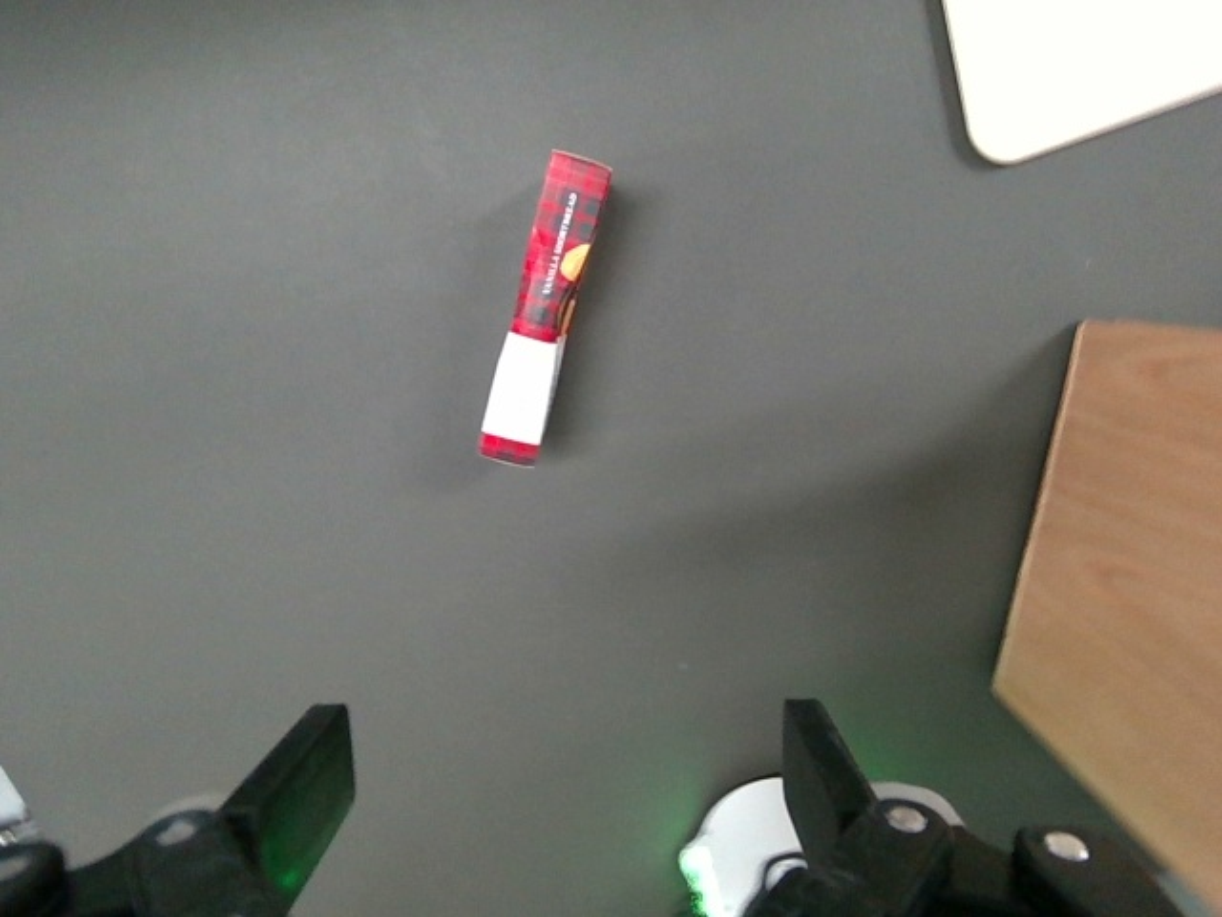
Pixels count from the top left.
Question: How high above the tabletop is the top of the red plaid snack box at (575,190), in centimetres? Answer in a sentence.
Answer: It reaches 10.2 centimeters.

